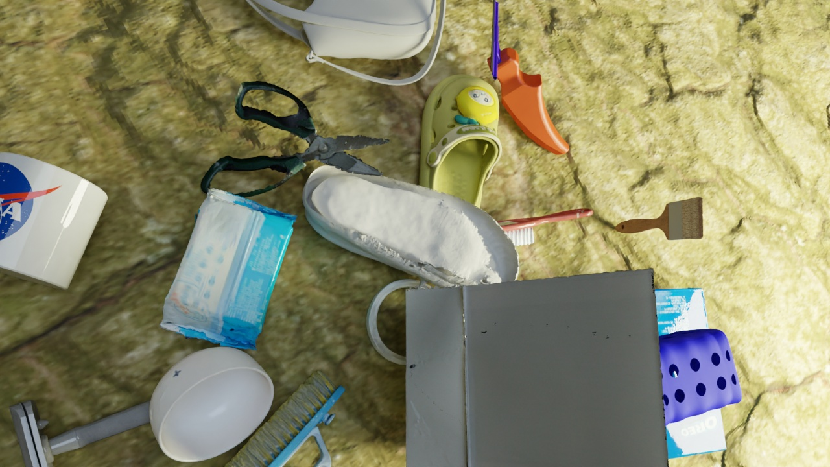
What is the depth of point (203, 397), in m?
0.508
